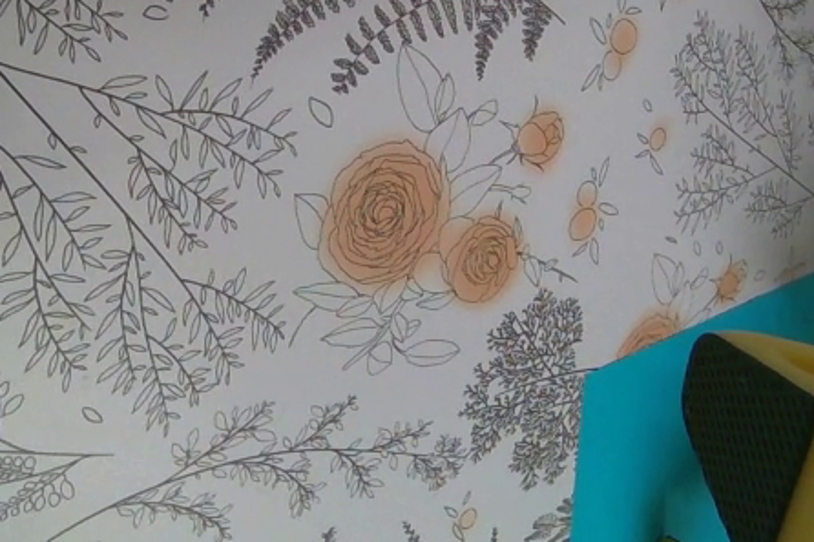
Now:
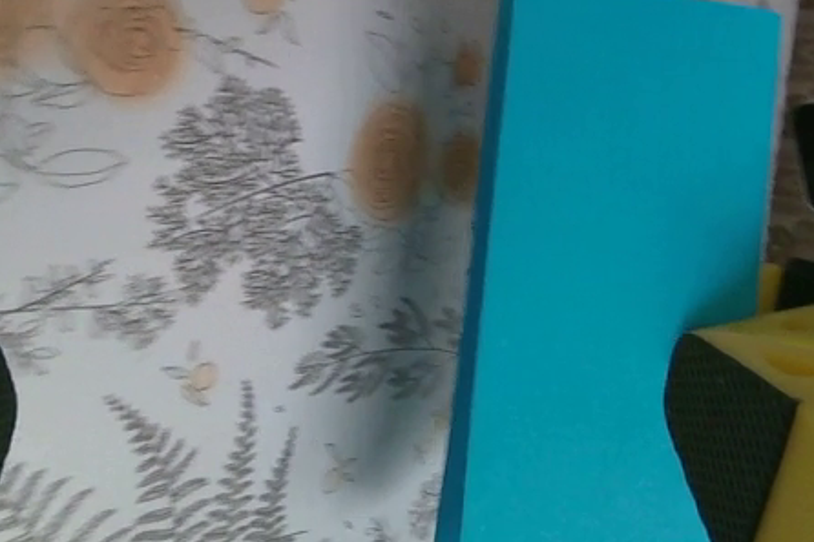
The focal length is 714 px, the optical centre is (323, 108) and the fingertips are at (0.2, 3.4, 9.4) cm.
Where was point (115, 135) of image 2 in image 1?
[458, 331]
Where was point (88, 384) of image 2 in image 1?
[396, 510]
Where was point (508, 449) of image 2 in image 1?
out of view
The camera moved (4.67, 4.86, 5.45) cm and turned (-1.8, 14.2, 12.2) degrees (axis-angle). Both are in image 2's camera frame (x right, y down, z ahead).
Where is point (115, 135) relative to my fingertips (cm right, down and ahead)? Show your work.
Same point in image 1: (458, 331)
Lens distortion: small
With the camera's turn undone = (458, 331) rotated by (1.8, -14.2, -12.2) degrees = (321, 288)
Disparity in x = 321 − 115 = 206 px
Pixels from centre = 321 − 323 = -2 px
Depth = (focal length × move right − pixels from centre × move ahead) / disparity = (714 × 4.67 − (-2) × 5.45) / 206 = (3334.38 − (-10.9)) / 206 = 3345.28 / 206 = 16.2 cm
Right of the camera = (x − centre x) × depth / focal length = (115 − 323) × 16.2 / 714 = -4.7 cm
Down from the camera = (y − centre y) × depth / focal length = (135 − 108) × 16.2 / 714 = 0.6 cm
Offset = (right, down, depth) − fingertips = (-4.7, 0.6, 16.2) − (0.2, 3.4, 9.4) = (-4.9, -2.8, 6.8) cm
If I closed now, would that point be between the fingertips? no
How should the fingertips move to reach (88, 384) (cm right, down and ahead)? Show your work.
Same point in image 1: (396, 510)
Lens distortion: small
With the camera's turn undone = (396, 510) rotated by (1.8, -14.2, -12.2) degrees = (299, 472)
Disparity in x = 299 − 88 = 211 px
Pixels from centre = 299 − 323 = -24 px
Depth = (focal length × move right − pixels from centre × move ahead) / disparity = (714 × 4.67 − (-24) × 5.45) / 211 = (3334.38 − (-130.8)) / 211 = 3465.18 / 211 = 16.4 cm
Right of the camera = (x − centre x) × depth / focal length = (88 − 323) × 16.4 / 714 = -5.4 cm
Down from the camera = (y − centre y) × depth / focal length = (384 − 108) × 16.4 / 714 = 6.3 cm
Offset = (right, down, depth) − fingertips = (-5.4, 6.3, 16.4) − (0.2, 3.4, 9.4) = (-5.6, 2.9, 7.0) cm
If I closed now, would that point be between the fingertips? no
